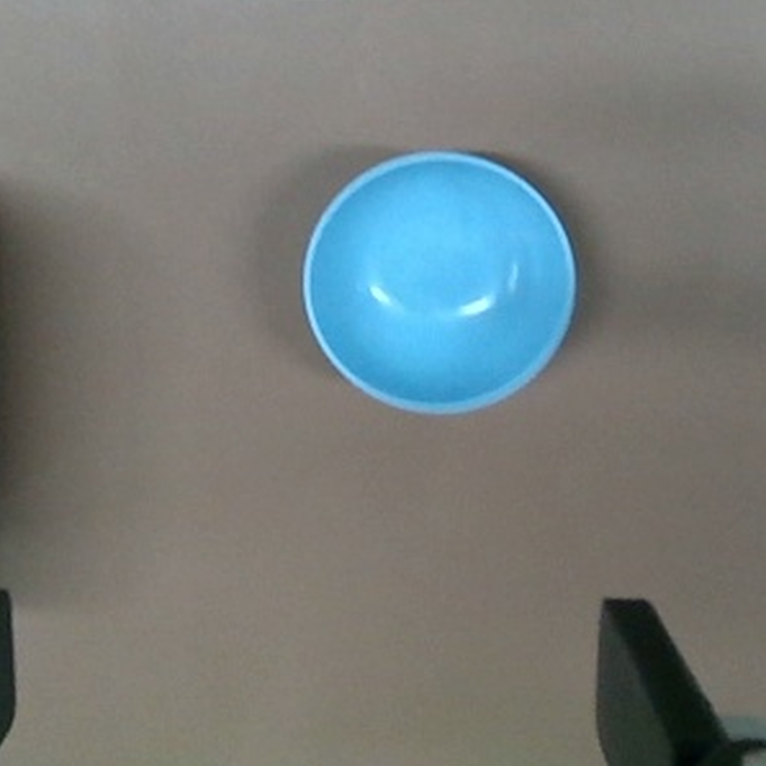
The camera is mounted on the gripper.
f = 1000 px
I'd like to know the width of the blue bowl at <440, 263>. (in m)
About 0.139m
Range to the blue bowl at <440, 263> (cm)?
About 53.8cm
